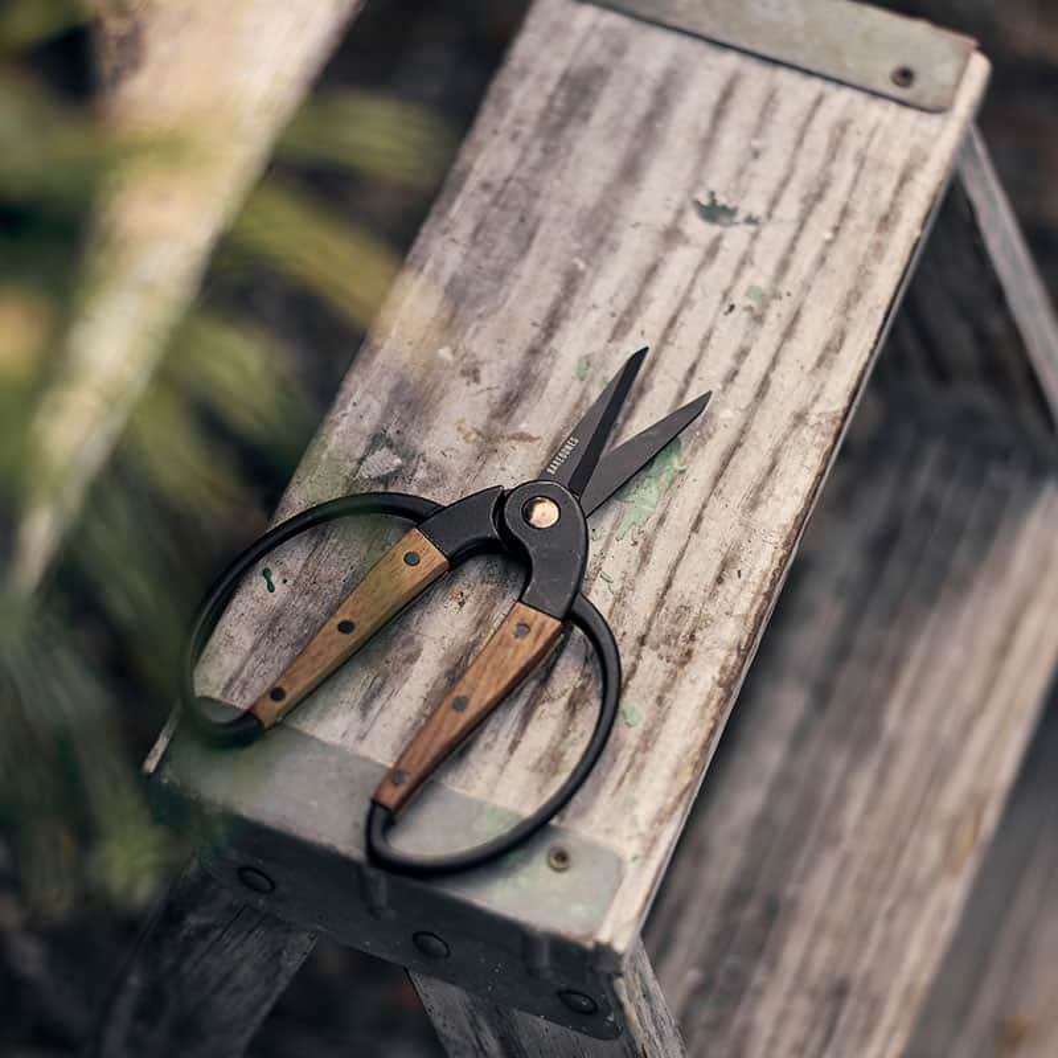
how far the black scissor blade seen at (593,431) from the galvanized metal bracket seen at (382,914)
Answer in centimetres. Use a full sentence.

The galvanized metal bracket seen at (382,914) lies at a distance from the black scissor blade seen at (593,431) of about 14.8 cm.

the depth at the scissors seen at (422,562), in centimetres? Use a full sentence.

The scissors seen at (422,562) have a depth from the camera of 63.5 cm.

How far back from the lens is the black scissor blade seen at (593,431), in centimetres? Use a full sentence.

The camera sees the black scissor blade seen at (593,431) at a depth of 66.0 cm.

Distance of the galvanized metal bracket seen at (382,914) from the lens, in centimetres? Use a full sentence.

The galvanized metal bracket seen at (382,914) is at a depth of 62.2 cm.

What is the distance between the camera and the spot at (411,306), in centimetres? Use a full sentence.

The photo places the spot at (411,306) at a depth of 69.7 cm.

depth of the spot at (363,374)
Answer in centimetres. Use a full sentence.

The distance between the lens and the spot at (363,374) is 68.4 cm.

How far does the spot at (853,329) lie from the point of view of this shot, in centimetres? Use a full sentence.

The depth at the spot at (853,329) is 68.6 cm.

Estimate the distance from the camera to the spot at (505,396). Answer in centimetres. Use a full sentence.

The depth of the spot at (505,396) is 67.9 cm.

